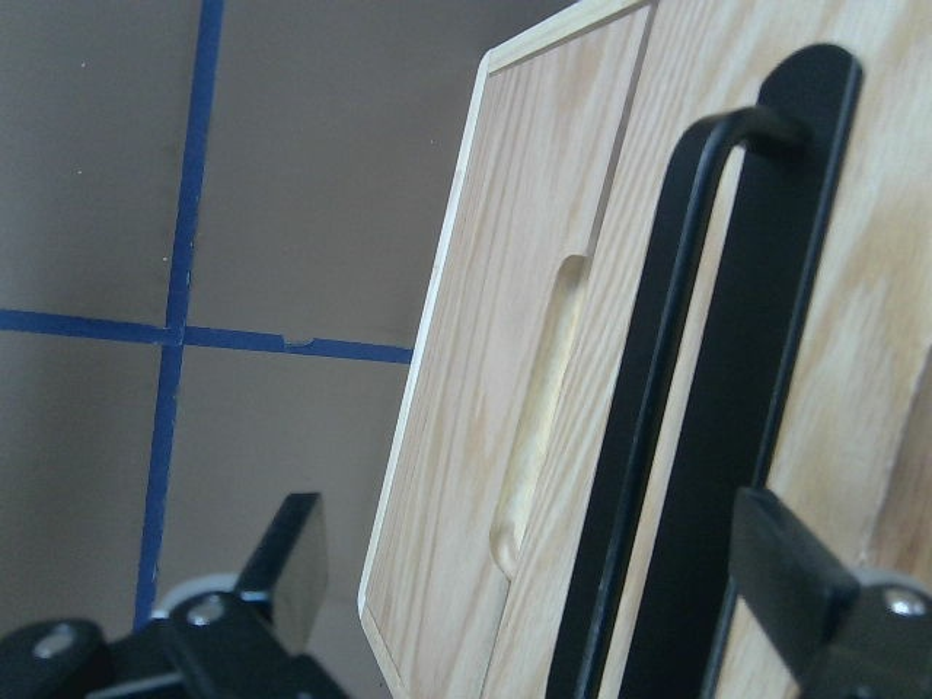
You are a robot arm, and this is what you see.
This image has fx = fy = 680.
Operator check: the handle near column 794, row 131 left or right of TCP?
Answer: right
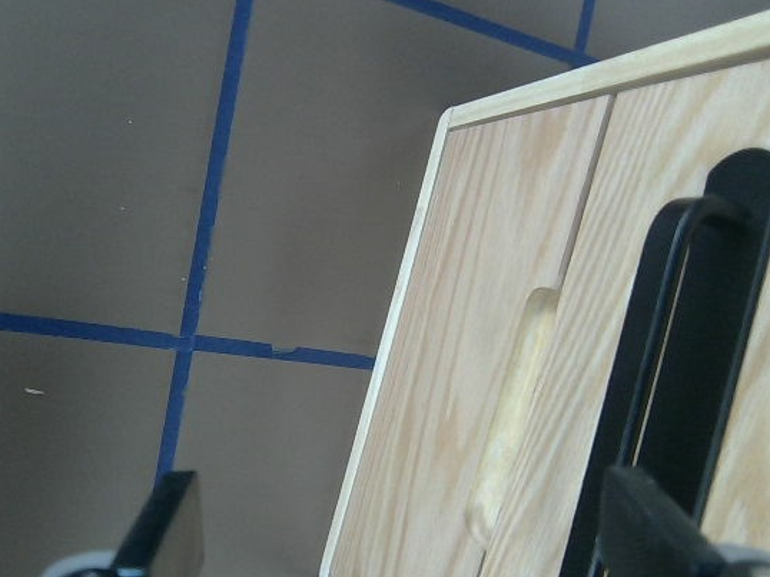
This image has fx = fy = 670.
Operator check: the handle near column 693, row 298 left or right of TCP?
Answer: right
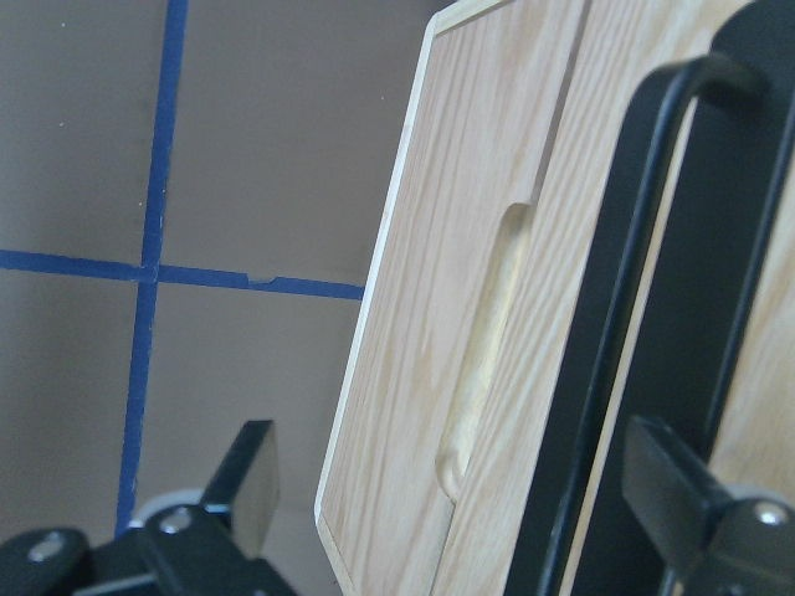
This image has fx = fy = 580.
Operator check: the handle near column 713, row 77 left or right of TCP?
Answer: right
